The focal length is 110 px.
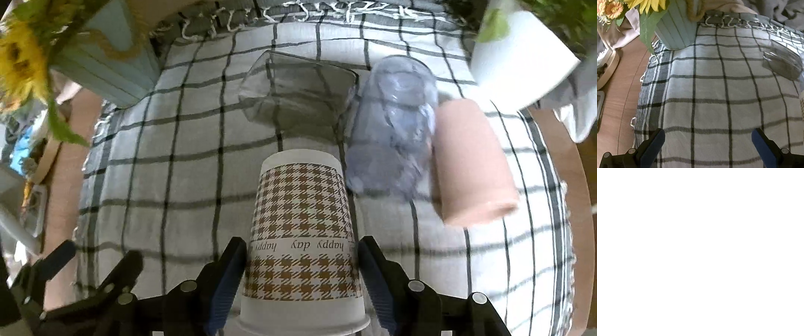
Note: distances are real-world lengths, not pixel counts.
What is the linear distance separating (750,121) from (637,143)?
0.223 meters

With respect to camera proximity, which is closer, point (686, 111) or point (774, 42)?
point (686, 111)

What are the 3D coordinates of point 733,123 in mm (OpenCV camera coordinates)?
(53, 63, 158)

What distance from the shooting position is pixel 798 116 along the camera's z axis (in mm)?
140

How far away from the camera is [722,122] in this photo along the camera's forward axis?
161 mm

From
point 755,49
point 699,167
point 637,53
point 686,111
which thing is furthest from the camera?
point 637,53

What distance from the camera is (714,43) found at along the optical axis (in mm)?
268

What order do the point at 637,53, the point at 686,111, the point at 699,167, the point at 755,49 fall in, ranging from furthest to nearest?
the point at 637,53
the point at 755,49
the point at 686,111
the point at 699,167

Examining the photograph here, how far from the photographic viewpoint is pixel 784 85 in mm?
181

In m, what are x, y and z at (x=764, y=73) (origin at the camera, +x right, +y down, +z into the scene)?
(0.139, -0.026, 0.200)

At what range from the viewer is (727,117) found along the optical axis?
0.541 feet

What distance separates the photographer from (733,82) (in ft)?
0.648

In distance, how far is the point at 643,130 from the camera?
0.176m

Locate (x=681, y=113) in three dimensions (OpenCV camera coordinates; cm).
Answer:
(-3.5, 5.2, 17.9)

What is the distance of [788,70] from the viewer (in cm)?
19.9

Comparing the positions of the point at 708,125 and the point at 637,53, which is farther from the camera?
the point at 637,53

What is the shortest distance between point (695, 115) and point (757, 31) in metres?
0.326

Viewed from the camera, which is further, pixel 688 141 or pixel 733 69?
pixel 733 69

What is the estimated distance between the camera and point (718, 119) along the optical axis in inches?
6.50

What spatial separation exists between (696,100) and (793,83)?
23.2 centimetres

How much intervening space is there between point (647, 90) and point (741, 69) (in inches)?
8.57

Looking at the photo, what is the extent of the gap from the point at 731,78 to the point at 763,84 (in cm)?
7.0

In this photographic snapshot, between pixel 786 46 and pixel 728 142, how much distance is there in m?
0.342
